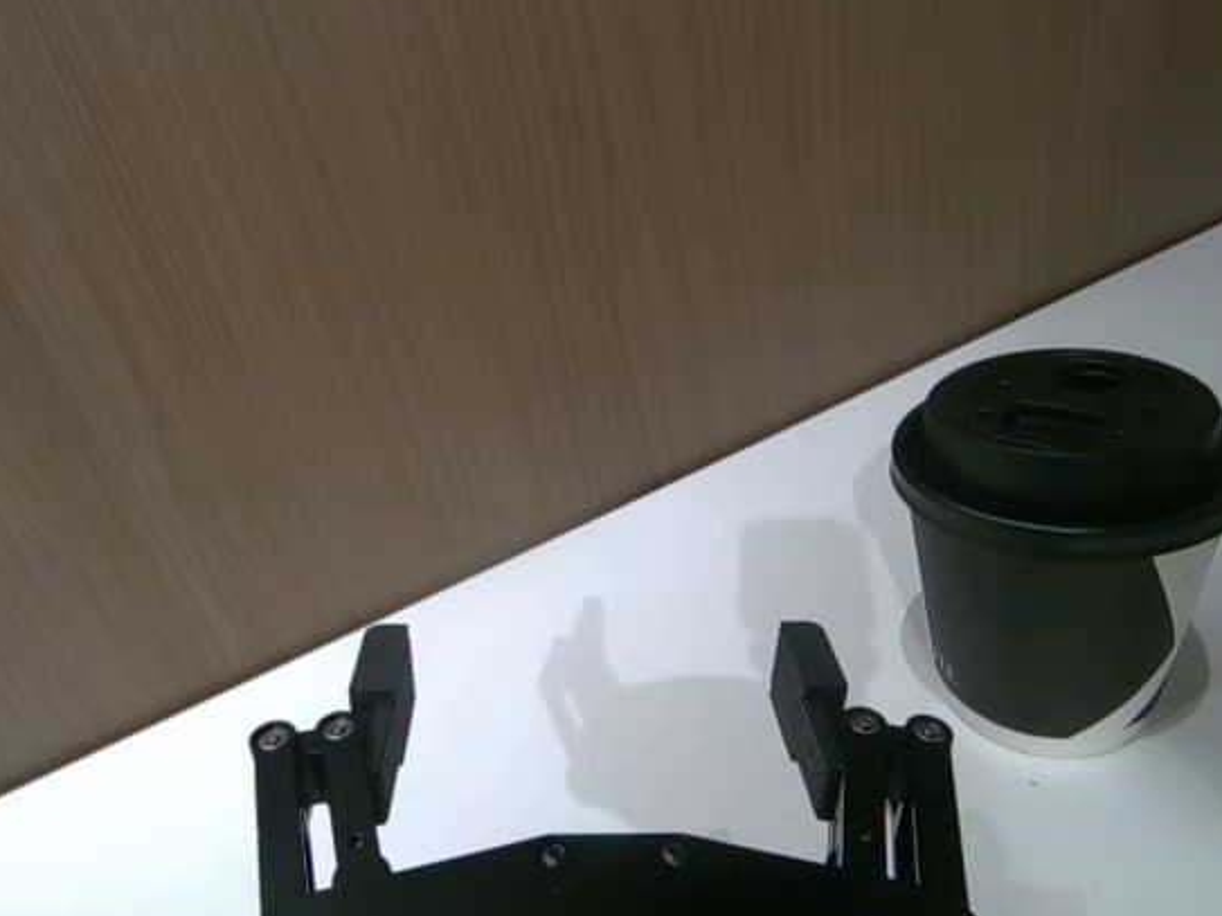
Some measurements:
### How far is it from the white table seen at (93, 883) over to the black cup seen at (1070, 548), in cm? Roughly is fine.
Roughly 33 cm in a straight line.

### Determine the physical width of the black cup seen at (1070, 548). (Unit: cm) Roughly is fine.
Maybe 9 cm.

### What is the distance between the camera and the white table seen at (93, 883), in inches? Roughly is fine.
I'd estimate 12 in.

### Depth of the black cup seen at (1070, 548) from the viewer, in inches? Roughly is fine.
I'd estimate 8 in.

